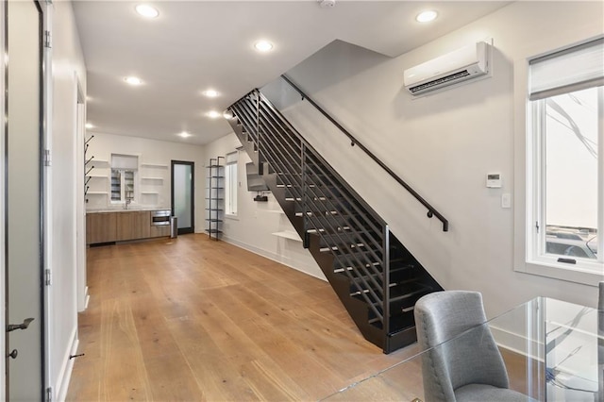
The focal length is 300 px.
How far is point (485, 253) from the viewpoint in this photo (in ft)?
8.82

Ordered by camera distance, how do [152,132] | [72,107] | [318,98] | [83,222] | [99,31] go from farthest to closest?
[152,132] → [318,98] → [83,222] → [99,31] → [72,107]

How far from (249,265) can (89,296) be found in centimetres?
240

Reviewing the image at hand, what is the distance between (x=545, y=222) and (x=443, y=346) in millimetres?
1816

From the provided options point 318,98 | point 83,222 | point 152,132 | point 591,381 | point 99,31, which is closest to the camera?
point 591,381

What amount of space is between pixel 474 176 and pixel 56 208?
322 centimetres

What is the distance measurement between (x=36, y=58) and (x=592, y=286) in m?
3.67

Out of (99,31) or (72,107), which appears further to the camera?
(99,31)

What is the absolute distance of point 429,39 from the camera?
304 centimetres

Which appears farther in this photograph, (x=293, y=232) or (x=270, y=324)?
(x=293, y=232)

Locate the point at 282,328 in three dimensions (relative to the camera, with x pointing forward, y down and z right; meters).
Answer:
(2.89, 1.23, -0.19)

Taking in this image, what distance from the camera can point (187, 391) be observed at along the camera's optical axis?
6.50 ft

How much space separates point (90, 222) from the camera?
708 centimetres

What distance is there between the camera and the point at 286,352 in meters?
2.47

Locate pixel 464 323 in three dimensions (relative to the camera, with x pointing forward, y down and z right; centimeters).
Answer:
(150, 61, 81)

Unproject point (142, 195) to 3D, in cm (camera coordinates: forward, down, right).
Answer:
(850, -15, -451)

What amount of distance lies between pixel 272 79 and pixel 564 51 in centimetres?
311

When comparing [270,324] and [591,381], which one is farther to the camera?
[270,324]

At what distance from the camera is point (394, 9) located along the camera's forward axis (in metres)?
2.56

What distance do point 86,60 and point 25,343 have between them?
347 cm

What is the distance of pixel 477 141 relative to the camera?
108 inches

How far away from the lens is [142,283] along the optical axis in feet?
14.1

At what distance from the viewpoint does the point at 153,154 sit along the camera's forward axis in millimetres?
8672
